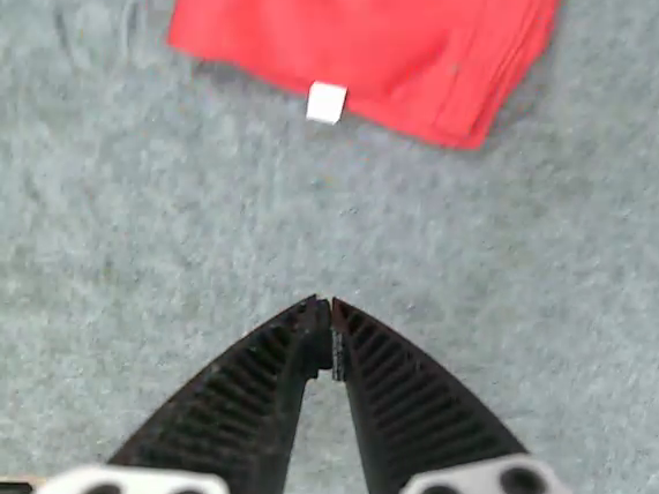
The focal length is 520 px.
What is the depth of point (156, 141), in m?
0.246
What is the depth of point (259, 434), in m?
0.089
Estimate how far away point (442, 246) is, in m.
0.281
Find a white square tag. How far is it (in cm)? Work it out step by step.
Location: (327, 97)
Endpoints: (321, 122), (329, 84)
Apparent span = sqrt((329 - 321)^2 + (122 - 84)^2) = 39 px
Real span: about 1.7 cm
Depth = focal length * real span / apparent span = 520 * 1.7 / 39 = 22.7 cm
